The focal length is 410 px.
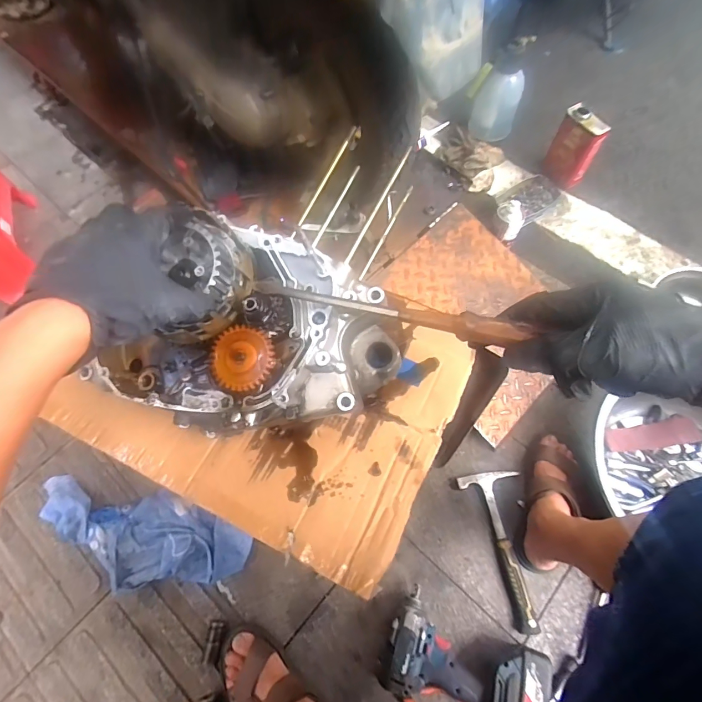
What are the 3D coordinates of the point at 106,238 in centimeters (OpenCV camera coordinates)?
(-18.0, -8.3, 30.4)

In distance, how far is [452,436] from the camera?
81.4 cm

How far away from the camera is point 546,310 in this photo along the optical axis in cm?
29.4

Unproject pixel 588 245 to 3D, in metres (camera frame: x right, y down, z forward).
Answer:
(0.649, -0.288, 1.129)

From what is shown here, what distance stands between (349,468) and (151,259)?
1.056 ft

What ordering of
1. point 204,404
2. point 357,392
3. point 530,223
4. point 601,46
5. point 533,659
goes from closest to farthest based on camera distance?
point 204,404
point 357,392
point 533,659
point 530,223
point 601,46

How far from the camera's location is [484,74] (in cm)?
112.7

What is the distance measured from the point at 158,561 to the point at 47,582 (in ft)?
0.754

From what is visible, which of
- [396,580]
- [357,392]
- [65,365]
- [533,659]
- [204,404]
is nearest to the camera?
[65,365]

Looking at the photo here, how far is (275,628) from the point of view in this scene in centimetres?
72.9

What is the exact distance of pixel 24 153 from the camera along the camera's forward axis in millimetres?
1192

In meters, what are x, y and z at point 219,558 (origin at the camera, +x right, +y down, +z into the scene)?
(-0.230, 0.361, 0.720)

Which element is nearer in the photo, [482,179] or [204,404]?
[204,404]

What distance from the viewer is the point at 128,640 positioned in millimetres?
721

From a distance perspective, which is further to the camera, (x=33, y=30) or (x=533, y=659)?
(x=33, y=30)

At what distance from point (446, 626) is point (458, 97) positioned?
1309mm

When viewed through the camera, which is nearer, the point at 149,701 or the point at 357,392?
the point at 357,392

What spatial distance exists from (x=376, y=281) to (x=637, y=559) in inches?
24.59

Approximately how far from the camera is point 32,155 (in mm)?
1191

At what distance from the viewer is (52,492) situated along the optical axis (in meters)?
0.793

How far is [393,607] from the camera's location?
74.1 centimetres

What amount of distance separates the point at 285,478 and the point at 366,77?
0.645 metres

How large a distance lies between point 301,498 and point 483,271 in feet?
2.180
